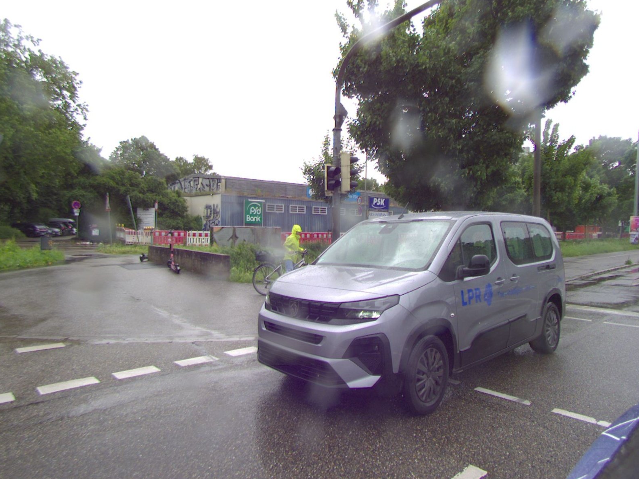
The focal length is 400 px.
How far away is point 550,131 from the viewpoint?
25.0 metres

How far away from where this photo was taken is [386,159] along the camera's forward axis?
16424mm

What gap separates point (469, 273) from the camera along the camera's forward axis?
4061mm

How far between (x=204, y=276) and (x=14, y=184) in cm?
3217

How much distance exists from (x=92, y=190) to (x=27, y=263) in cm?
2100

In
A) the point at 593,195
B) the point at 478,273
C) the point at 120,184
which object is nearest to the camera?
the point at 478,273

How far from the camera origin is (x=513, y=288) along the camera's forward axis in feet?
14.9

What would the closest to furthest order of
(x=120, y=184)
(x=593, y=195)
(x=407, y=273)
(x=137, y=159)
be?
(x=407, y=273), (x=593, y=195), (x=120, y=184), (x=137, y=159)

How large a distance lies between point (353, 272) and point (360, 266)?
0.83 ft

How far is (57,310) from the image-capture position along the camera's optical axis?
23.4 feet

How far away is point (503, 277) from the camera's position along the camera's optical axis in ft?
14.9

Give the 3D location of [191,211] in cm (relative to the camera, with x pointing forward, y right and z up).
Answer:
(3886, -1261, 262)

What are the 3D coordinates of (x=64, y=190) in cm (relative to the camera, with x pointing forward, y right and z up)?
(3016, -1996, 365)

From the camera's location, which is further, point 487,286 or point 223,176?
point 223,176

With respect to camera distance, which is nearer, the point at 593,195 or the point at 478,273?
the point at 478,273

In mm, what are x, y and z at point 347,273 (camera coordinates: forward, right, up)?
(3861, 265, -307)

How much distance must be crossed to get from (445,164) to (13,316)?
13.2 m

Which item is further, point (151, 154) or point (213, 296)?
point (151, 154)

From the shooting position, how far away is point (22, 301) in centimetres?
763

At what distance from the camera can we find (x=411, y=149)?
14.3 metres

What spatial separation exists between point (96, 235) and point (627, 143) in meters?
70.3

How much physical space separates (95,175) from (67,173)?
3043mm

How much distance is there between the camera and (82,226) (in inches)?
1281
